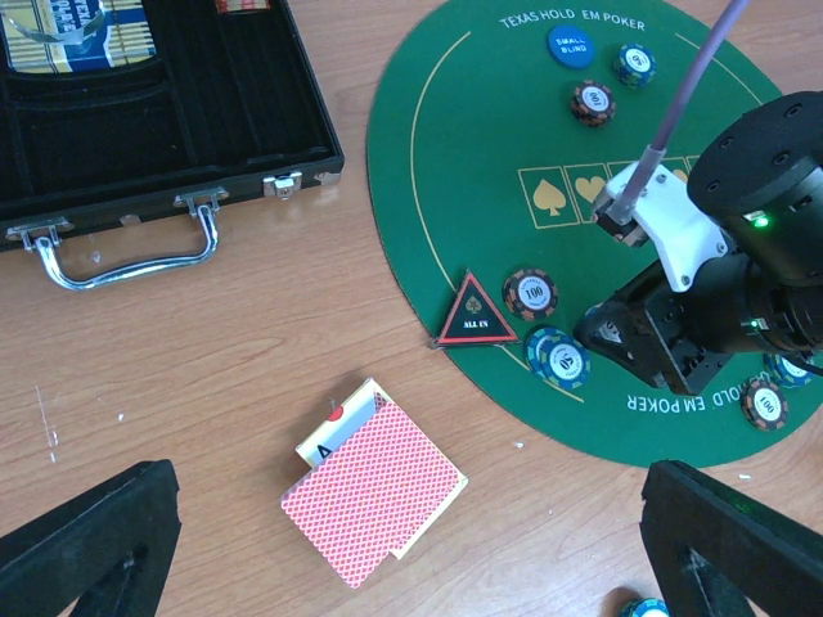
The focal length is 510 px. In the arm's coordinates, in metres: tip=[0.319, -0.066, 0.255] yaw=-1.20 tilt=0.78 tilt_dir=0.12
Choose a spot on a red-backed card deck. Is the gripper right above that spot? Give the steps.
Red-backed card deck: at (369, 500)
Spot straight below the gripper: (323, 482)
Error right in the image ≈ 0.027 m
Error up in the image ≈ -0.010 m
Image right, in the arm's axes = (cos(yaw), sin(yaw)) = (cos(-1.20), sin(-1.20)) = (0.362, -0.932)
Image up, in the arm's axes = (-sin(yaw), cos(yaw)) = (0.932, 0.362)
Move = error right × image right + error up × image up = 0.027 × (0.362, -0.932) + (-0.010) × (0.932, 0.362) = (0.000, -0.029) m
Target = tip + move = (0.319, -0.066) + (0.000, -0.029) = (0.319, -0.095) m
Distance to move = √(0.000² + (-0.029)²) = 0.029 m
Lined up (within 0.02 m)? 0.029 ≥ 0.02, so no
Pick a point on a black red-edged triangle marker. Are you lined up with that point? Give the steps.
Black red-edged triangle marker: at (476, 321)
Spot straight below the gripper: (323, 482)
Error right in the image ≈ 0.105 m
Error up in the image ≈ 0.110 m
Image right, in the arm's axes = (cos(yaw), sin(yaw)) = (cos(-1.20), sin(-1.20)) = (0.362, -0.932)
Image up, in the arm's axes = (-sin(yaw), cos(yaw)) = (0.932, 0.362)
Move = error right × image right + error up × image up = 0.105 × (0.362, -0.932) + 0.110 × (0.932, 0.362) = (0.141, -0.058) m
Target = tip + move = (0.319, -0.066) + (0.141, -0.058) = (0.460, -0.124) m
Distance to move = √(0.141² + (-0.058)²) = 0.152 m
Lined up (within 0.02 m)? 0.152 ≥ 0.02, so no
